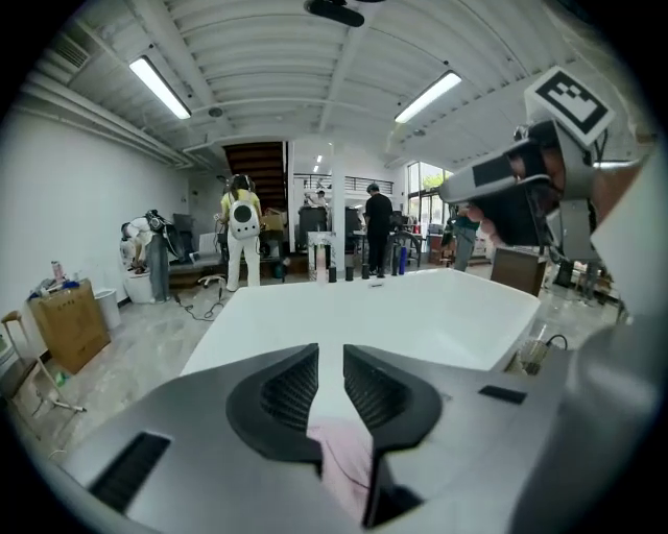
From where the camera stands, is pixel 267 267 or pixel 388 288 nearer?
pixel 388 288

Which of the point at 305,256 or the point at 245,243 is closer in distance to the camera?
the point at 245,243

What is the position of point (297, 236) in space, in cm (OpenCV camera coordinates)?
(-74.4, -66.8, 334.2)

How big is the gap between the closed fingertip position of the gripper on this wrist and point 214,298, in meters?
2.444

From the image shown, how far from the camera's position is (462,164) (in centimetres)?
334.9

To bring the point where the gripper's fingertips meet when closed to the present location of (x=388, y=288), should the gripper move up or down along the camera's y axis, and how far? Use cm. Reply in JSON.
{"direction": "down", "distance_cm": 7.2}

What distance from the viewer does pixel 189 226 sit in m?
3.018

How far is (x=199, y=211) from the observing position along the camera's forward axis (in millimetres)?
3483

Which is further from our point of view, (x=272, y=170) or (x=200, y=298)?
(x=272, y=170)

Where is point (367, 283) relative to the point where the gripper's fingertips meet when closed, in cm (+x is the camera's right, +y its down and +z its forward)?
(19.1, 3.8, 75.7)

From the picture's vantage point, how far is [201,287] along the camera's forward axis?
2.230m

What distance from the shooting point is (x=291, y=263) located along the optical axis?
295.9 centimetres

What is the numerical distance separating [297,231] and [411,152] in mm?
3324

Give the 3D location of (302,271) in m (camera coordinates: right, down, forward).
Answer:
(-0.599, 0.096, 3.095)

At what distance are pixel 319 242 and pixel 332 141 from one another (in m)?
2.075

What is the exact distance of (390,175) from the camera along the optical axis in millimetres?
6183

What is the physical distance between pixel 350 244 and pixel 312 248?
3.864 feet

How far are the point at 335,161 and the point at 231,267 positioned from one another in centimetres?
267.4

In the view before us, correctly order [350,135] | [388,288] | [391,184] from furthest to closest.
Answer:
[391,184] → [350,135] → [388,288]

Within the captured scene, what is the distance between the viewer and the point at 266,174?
3.357 m

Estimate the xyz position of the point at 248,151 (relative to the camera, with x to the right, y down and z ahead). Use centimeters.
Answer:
(-181.2, -251.4, 274.6)

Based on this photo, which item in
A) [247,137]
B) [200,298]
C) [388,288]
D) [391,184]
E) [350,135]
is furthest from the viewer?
[391,184]

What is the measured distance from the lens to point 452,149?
8.971 ft

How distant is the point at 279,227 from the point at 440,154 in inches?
174.03

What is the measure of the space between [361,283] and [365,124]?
10.639 feet

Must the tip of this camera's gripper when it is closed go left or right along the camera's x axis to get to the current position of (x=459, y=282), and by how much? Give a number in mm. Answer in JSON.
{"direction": "right", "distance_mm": 900}

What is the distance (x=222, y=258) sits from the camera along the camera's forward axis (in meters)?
2.312
